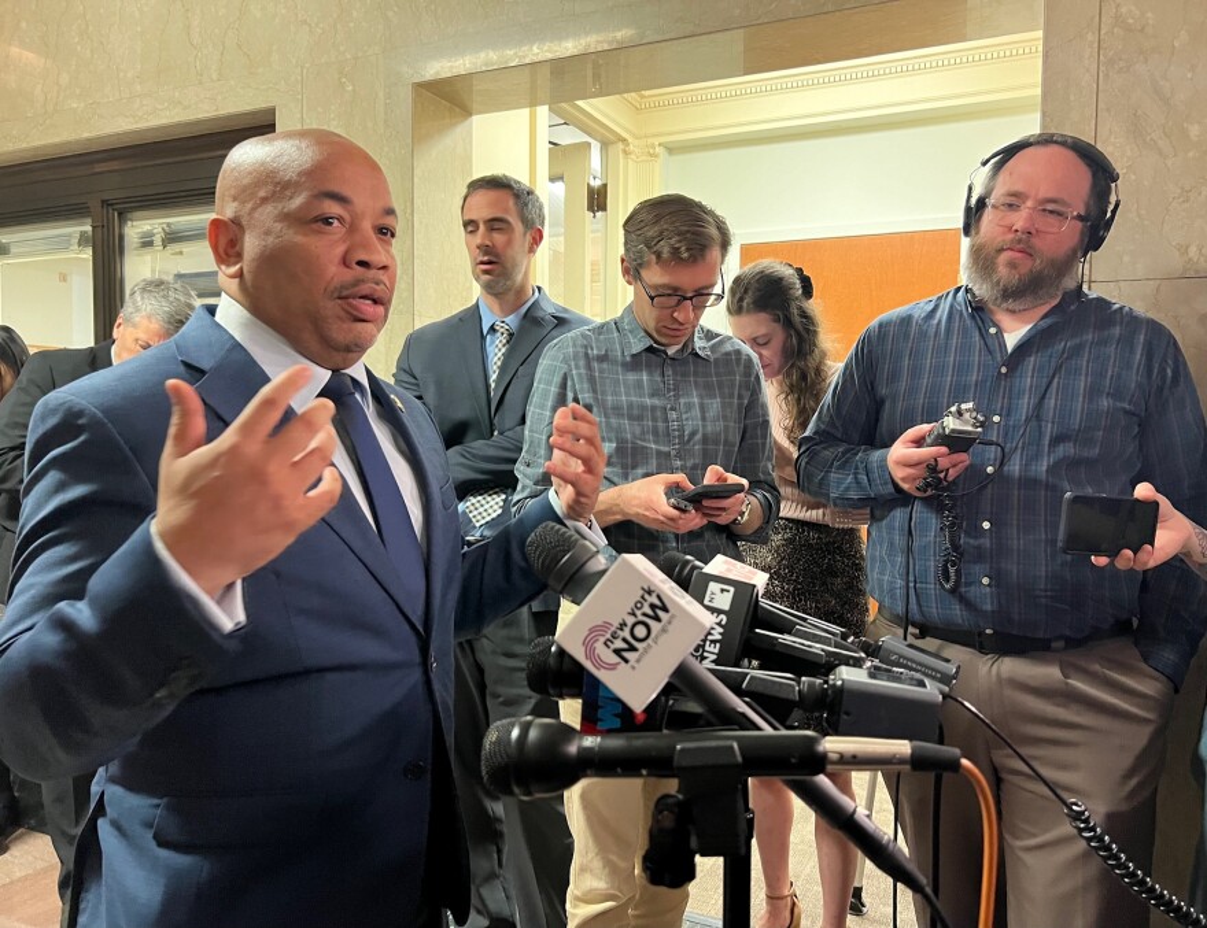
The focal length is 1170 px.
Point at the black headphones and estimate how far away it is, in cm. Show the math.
Pixel: (1078, 150)
Endpoints: (971, 174), (1118, 188)
Size in pixels = sqrt((1118 - 971)^2 + (188 - 174)^2) = 148 px
True size: about 19.0 cm
Depth = focal length * true size / size in pixels = 1170 * 19.0 / 148 = 150.2 cm
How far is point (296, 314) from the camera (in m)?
1.137
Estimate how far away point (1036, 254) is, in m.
1.508
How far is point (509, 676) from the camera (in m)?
1.887
